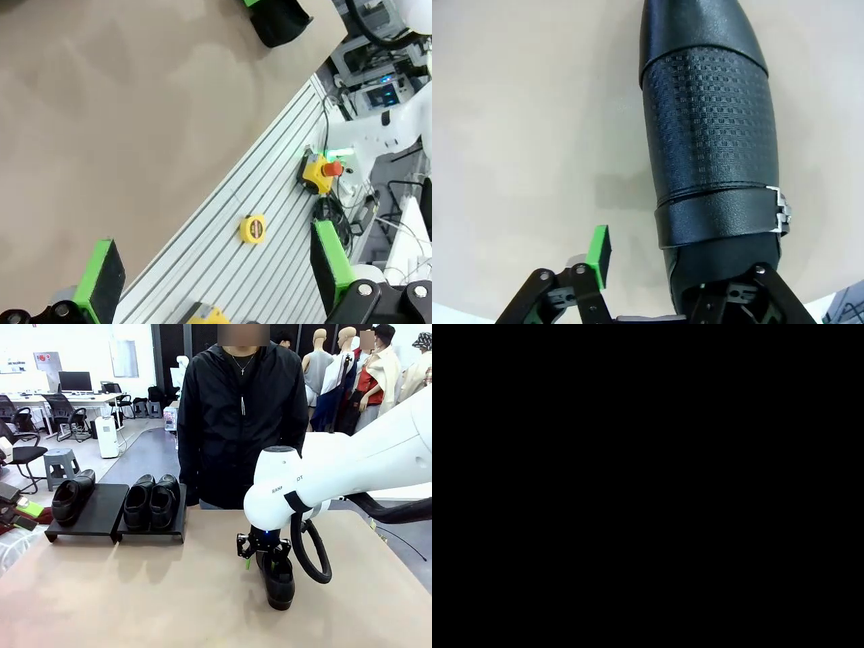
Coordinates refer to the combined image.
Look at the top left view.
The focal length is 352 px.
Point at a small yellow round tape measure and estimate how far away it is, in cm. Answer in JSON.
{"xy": [253, 229], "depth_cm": 71.1}
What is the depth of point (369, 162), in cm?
93.0
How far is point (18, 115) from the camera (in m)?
0.347
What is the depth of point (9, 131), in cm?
33.7
